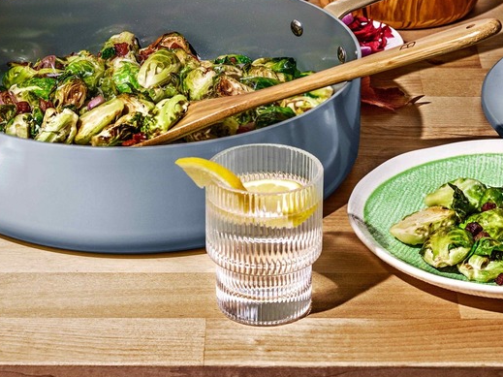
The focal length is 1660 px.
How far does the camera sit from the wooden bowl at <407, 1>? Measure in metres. Around 1.369m
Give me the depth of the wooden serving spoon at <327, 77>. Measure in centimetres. Around 109.3cm
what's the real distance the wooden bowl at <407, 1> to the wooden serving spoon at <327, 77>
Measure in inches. Around 11.6in
